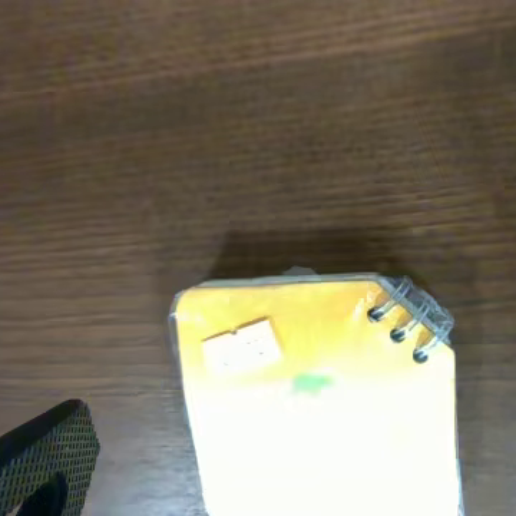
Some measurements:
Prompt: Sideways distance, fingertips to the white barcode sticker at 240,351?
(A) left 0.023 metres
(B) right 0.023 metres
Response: A

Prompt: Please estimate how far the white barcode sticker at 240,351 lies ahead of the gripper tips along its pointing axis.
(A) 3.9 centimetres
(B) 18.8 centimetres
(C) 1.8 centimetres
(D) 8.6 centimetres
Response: A

